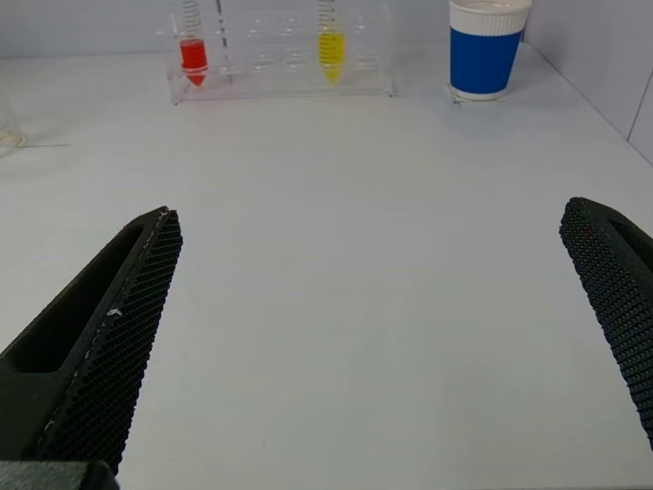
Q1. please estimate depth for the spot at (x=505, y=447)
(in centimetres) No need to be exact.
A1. 23

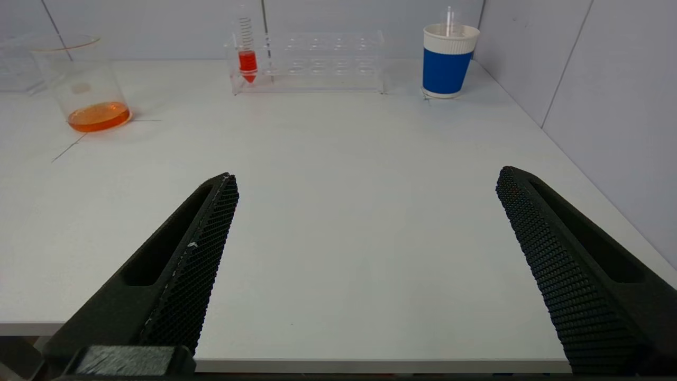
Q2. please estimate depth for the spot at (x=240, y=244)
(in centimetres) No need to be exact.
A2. 29

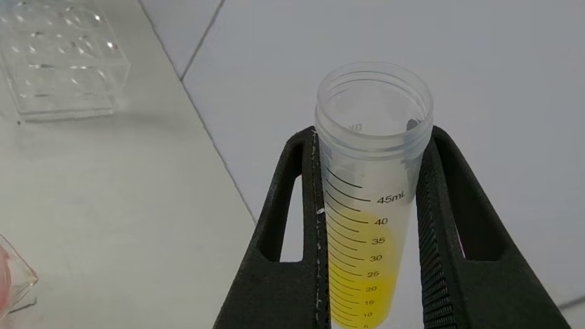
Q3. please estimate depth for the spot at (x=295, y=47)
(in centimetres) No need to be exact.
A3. 37

